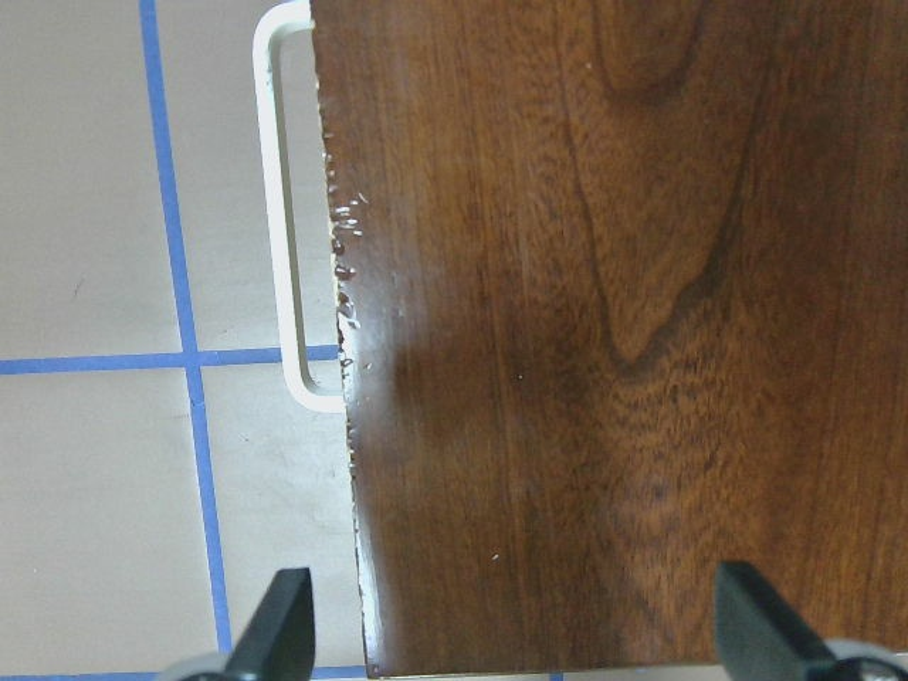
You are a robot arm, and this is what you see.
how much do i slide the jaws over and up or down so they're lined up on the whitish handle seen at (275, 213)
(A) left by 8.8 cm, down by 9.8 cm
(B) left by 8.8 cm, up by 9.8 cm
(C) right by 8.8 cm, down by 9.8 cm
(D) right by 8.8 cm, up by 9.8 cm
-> B
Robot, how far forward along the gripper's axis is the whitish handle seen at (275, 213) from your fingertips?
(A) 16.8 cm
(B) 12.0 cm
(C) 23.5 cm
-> B
